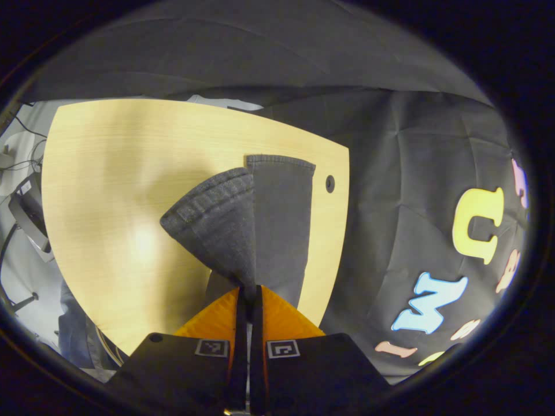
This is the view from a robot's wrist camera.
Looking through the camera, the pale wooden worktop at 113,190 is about 0.192 m away.
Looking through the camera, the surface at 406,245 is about 0.724 m away.
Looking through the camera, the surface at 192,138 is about 0.275 m away.
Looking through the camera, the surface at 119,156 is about 0.192 m away.
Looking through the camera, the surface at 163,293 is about 0.262 m away.
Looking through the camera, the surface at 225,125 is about 0.316 m away.
